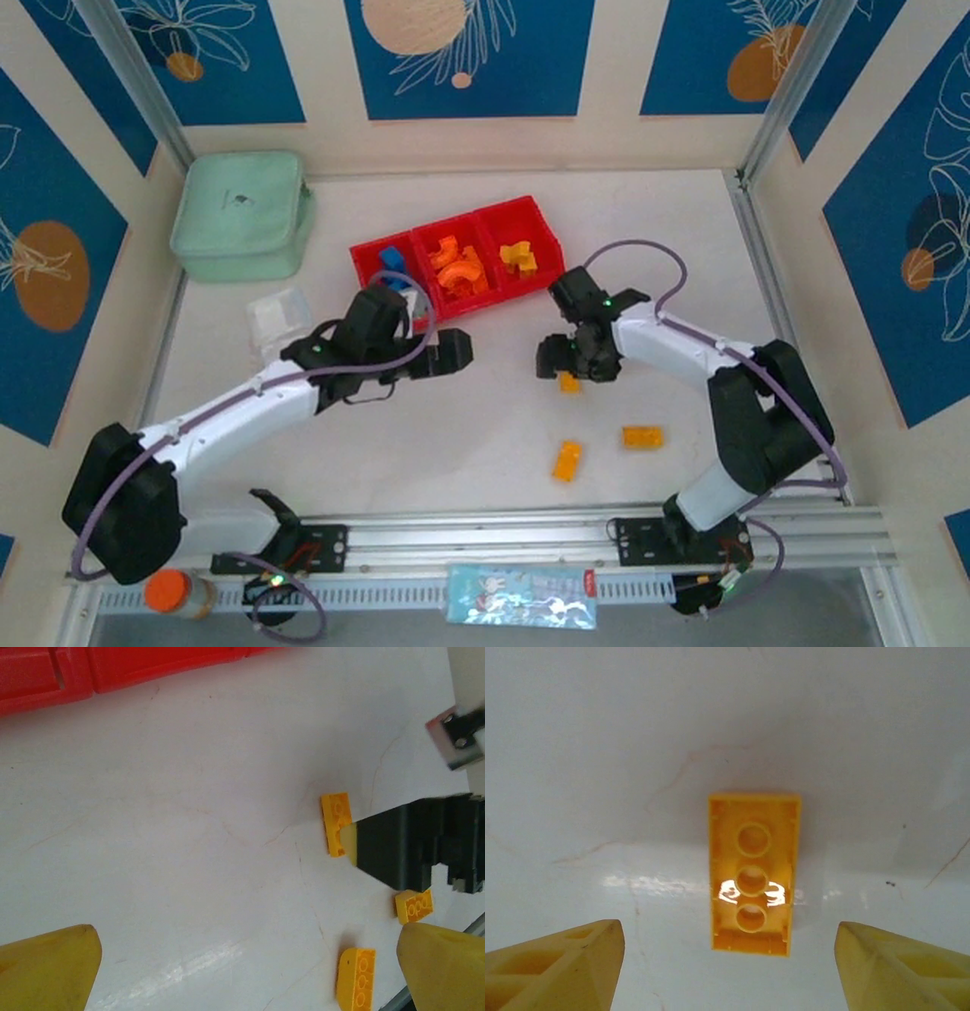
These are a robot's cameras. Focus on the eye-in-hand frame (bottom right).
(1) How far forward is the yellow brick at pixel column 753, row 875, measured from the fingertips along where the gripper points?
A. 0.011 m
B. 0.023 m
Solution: B
